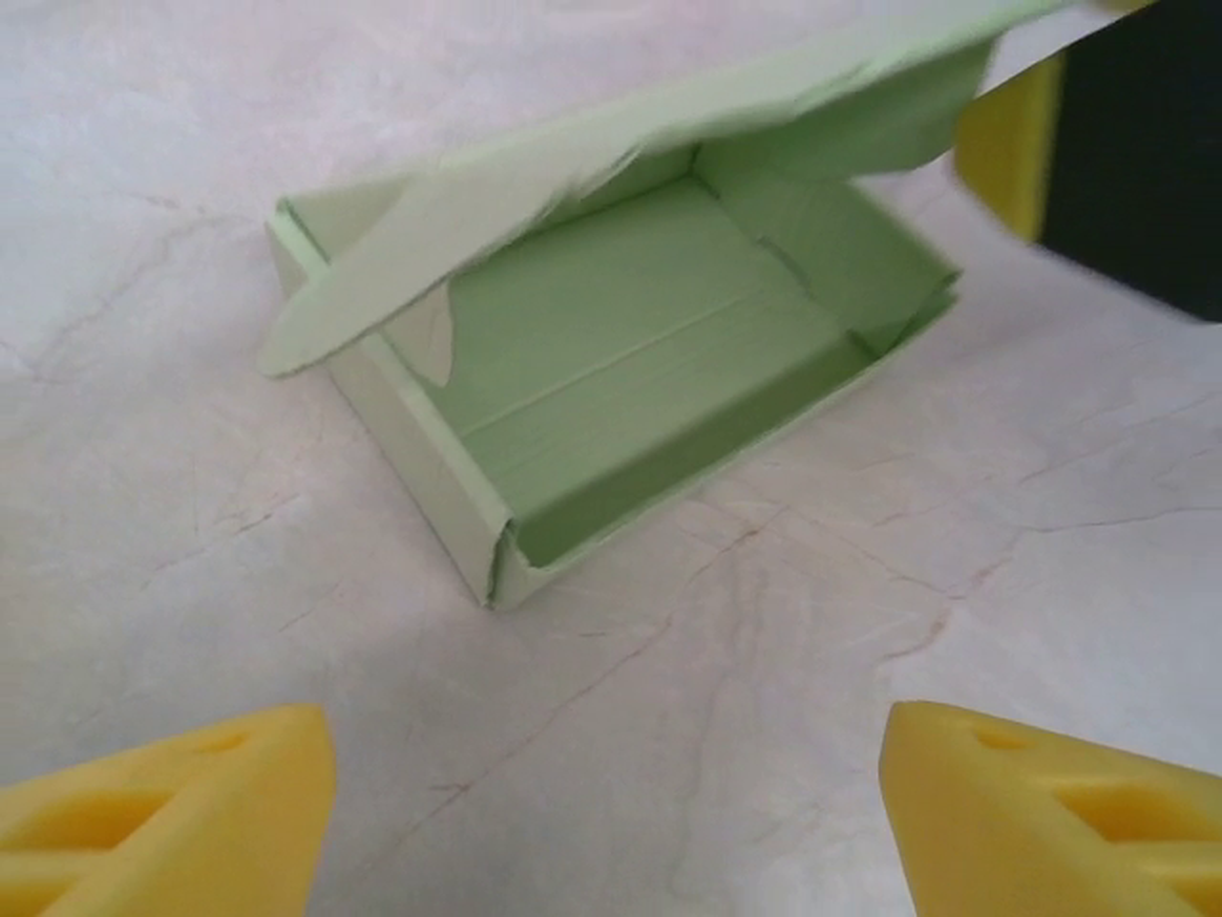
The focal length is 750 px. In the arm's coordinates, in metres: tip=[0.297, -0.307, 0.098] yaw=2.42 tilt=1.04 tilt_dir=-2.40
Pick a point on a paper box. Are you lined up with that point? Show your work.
Paper box: pixel (566, 314)
Spot straight below the gripper: (537, 828)
Error right in the image ≈ 0.002 m
Error up in the image ≈ 0.142 m
Image right, in the arm's axes = (cos(yaw), sin(yaw)) = (cos(2.42), sin(2.42)) = (-0.751, 0.661)
Image up, in the arm's axes = (-sin(yaw), cos(yaw)) = (-0.661, -0.751)
Move = error right · image right + error up · image up = 0.002 · (-0.751, 0.661) + 0.142 · (-0.661, -0.751) = (-0.095, -0.105) m
Goal = tip + move = (0.297, -0.307) + (-0.095, -0.105) = (0.202, -0.412) m
Distance to move = √((-0.095)² + (-0.105)²) = 0.142 m
Lined up (within 0.02 m)? 0.142 ≥ 0.02, so no
